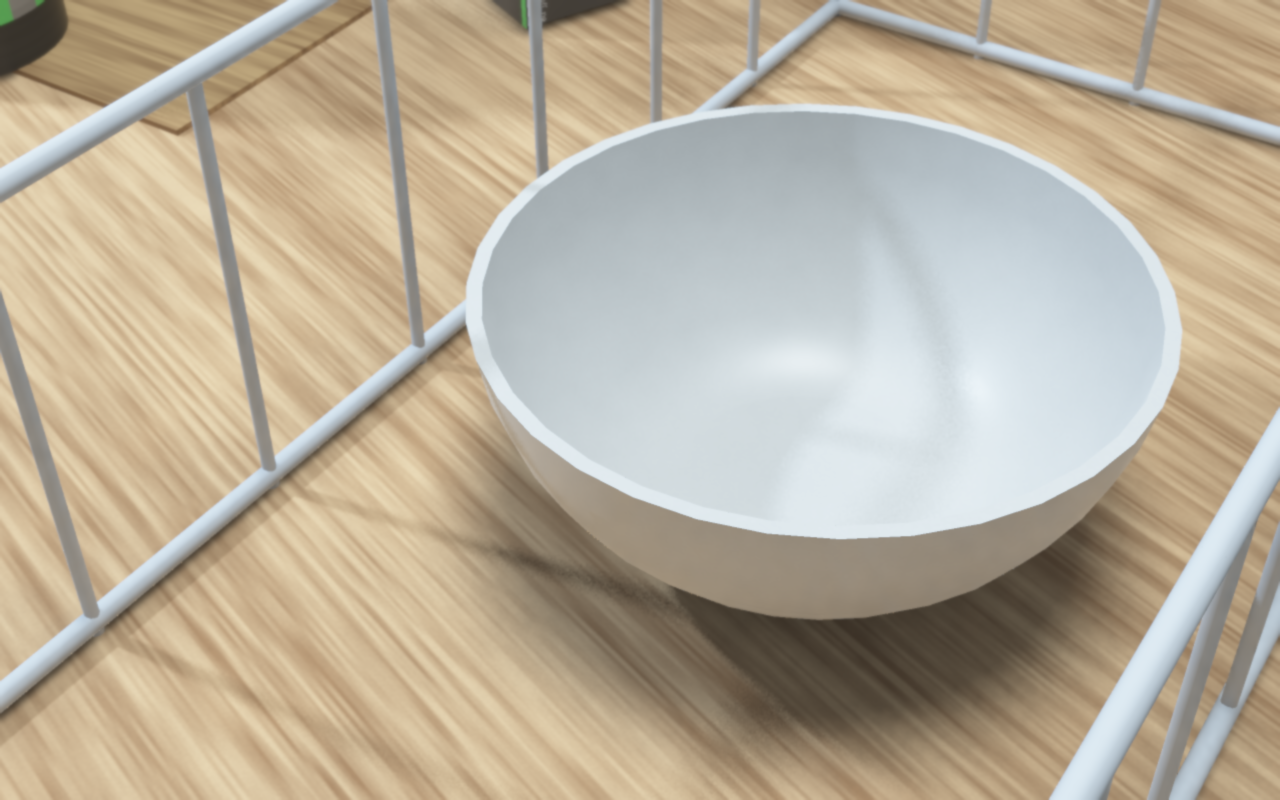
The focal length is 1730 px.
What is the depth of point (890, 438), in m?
0.37
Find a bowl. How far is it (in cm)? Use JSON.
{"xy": [820, 353], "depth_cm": 39.1}
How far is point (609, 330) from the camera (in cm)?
37.7
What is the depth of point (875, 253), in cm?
38.9
